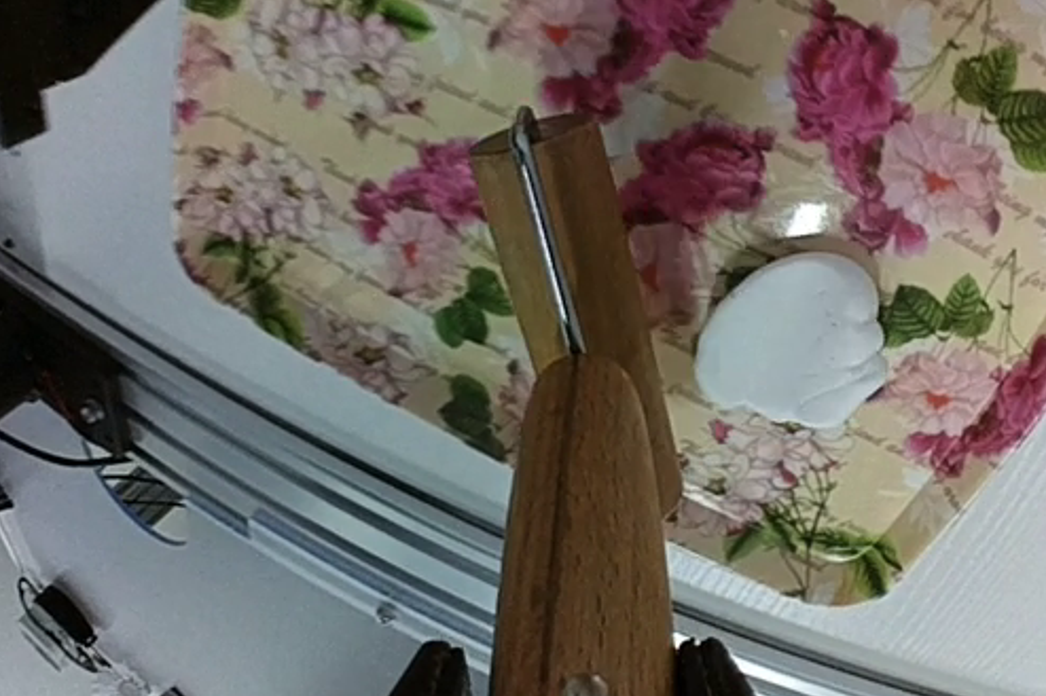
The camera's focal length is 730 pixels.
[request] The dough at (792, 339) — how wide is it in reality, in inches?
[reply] About 2 in across.
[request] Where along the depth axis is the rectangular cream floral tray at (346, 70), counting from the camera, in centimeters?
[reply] Somewhere near 22 cm.
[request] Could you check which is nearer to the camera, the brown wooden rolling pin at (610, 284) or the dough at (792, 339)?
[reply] The brown wooden rolling pin is the nearer one.
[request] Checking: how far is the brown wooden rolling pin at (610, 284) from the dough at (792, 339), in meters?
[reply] 0.07 m
